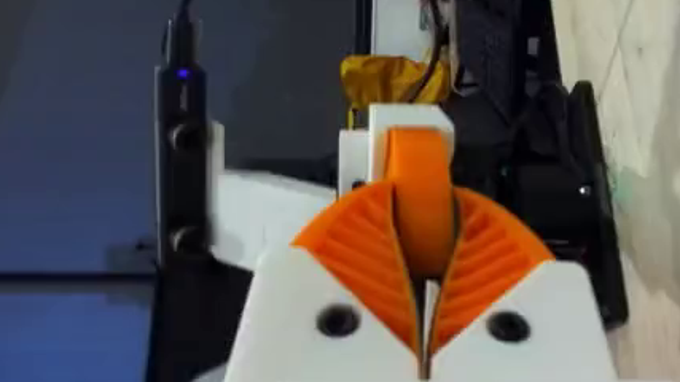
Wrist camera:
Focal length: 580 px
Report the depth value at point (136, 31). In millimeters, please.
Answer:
2128 mm.
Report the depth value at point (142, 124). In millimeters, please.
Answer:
2072 mm.
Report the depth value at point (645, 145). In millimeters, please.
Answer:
359 mm.
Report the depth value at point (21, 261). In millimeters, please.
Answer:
1997 mm.
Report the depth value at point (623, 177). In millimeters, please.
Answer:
395 mm.
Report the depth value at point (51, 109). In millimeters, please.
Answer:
2075 mm.
